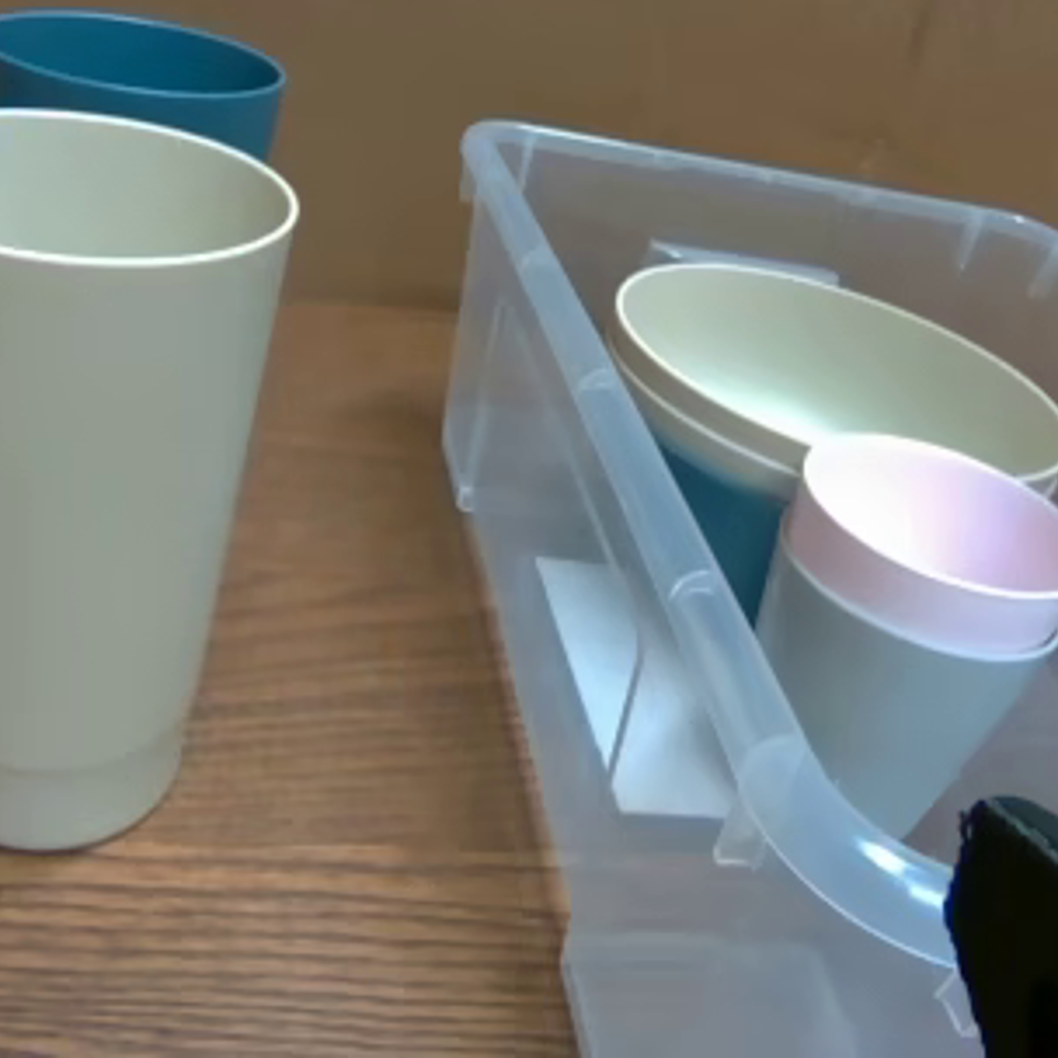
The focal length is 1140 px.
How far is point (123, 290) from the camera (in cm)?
20.1
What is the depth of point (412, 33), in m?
0.554
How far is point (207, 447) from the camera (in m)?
0.235
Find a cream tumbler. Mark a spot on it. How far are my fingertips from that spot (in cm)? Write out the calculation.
Where the fingertips would meet: pixel (396, 836), depth ≈ 9.5 cm
Cream tumbler: pixel (60, 697), depth ≈ 25.4 cm
Forward = object depth − fingertip depth = 25.4 − 9.5 = 15.9 cm
Right of the fingertips ≈ -7.7 cm
Down from the fingertips ≈ 2.5 cm
Distance = √(forward² + right² + down²) = √(15.9² + (-7.7)² + 2.5²) = 17.8 cm
